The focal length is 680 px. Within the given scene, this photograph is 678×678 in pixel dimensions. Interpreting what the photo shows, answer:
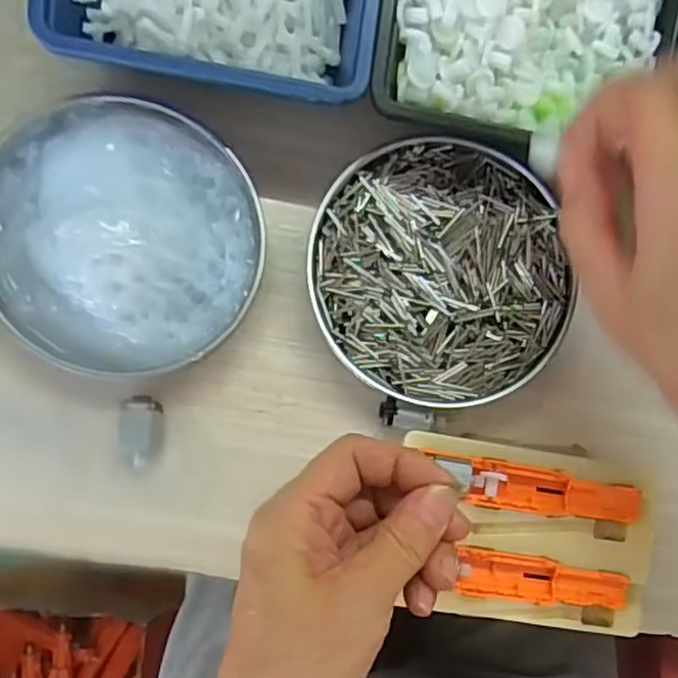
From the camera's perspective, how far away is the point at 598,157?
277mm

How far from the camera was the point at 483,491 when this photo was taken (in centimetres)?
33.5

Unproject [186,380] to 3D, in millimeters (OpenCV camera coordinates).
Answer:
(-76, 25, 366)

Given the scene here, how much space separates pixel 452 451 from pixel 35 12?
26.4 cm

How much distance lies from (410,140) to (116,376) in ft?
0.622

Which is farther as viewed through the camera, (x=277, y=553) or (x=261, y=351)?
(x=261, y=351)

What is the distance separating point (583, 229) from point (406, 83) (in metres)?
0.116

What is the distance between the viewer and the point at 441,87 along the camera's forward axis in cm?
34.5

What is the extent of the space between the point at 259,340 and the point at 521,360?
5.38 inches

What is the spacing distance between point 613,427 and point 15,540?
0.323 meters

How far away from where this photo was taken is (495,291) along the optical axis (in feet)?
1.175

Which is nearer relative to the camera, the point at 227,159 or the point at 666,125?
the point at 666,125

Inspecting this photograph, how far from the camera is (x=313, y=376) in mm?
367

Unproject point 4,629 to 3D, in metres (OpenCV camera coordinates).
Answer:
(-0.383, 0.339, 0.785)

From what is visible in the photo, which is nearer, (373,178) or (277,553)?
(277,553)

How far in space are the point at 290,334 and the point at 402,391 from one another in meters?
0.067

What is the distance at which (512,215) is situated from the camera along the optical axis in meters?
0.365

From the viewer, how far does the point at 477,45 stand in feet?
1.135

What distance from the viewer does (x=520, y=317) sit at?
35.5cm

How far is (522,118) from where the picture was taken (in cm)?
35.4

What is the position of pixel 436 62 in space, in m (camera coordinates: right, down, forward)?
(0.048, -0.121, 0.346)
